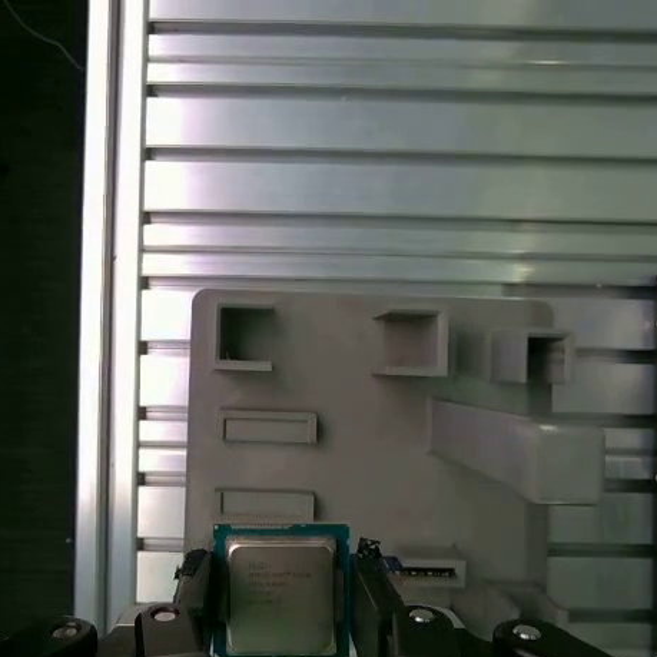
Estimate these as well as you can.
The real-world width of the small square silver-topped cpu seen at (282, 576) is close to 3 cm.
